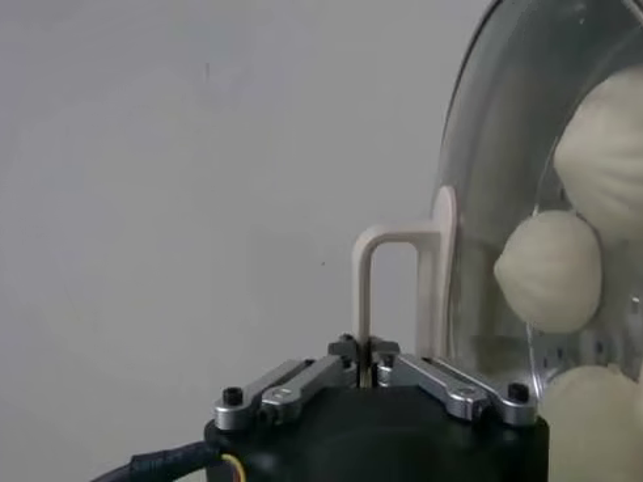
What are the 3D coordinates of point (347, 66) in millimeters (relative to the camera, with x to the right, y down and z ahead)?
(29, -193, 477)

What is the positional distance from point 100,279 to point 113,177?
13.1cm

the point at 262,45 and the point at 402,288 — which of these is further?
the point at 402,288

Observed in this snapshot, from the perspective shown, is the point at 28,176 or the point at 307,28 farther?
the point at 28,176

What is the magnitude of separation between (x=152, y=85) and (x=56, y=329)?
33.4 cm

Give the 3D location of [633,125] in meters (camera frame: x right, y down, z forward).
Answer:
(0.125, -0.046, 0.166)

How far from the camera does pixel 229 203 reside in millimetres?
517

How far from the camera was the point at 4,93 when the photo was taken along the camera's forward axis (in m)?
0.504

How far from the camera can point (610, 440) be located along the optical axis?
0.618 ft

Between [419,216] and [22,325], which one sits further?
[22,325]

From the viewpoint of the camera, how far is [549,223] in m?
0.256

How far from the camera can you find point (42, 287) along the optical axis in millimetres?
554

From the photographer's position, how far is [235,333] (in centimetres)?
55.5

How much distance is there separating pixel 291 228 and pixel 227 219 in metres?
0.078

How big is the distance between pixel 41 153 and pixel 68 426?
364mm

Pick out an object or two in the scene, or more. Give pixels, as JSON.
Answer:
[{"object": "round glass lid", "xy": [494, 172]}]

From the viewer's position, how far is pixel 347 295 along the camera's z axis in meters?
0.537

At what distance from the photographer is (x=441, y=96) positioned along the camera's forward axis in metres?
0.478
